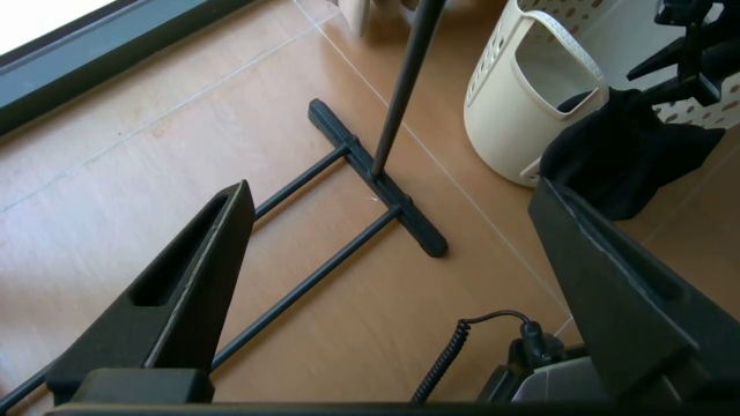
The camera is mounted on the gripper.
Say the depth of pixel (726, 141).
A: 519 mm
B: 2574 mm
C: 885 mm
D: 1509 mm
C
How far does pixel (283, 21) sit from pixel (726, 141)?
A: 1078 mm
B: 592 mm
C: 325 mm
A
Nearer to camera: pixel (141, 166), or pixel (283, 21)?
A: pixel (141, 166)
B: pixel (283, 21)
A
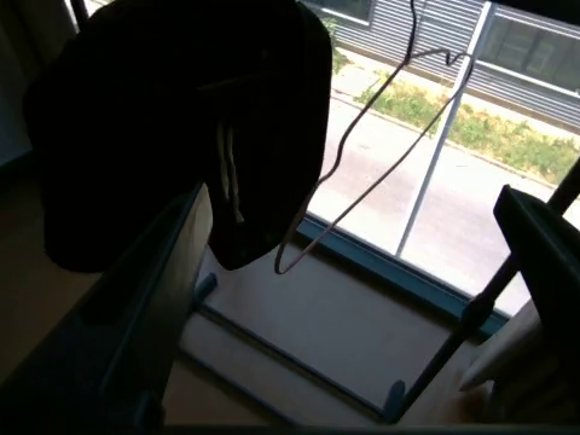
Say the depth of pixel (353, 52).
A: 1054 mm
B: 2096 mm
A
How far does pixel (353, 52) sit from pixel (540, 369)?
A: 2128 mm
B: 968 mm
B
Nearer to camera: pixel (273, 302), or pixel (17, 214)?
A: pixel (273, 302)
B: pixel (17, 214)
A
